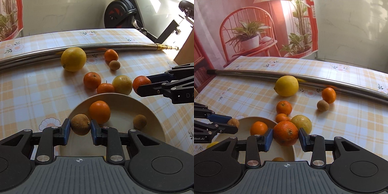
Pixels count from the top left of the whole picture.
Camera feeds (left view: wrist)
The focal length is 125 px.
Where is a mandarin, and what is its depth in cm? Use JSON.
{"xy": [111, 55], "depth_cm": 31.8}
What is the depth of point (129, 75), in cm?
31.9
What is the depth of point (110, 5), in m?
1.14
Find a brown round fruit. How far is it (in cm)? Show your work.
Location: (80, 124)
Endpoints: (80, 113), (80, 135)
Apparent size = 135 - 113 = 22 px
Real size ≈ 2.5 cm
Depth = focal length × real size / apparent size = 125 × 2.5 / 22 = 14.2 cm
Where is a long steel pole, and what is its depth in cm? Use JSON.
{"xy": [18, 60], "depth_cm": 26.9}
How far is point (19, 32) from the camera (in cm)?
99.4
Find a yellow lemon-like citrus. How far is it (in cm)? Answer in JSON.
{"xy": [73, 59], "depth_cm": 26.1}
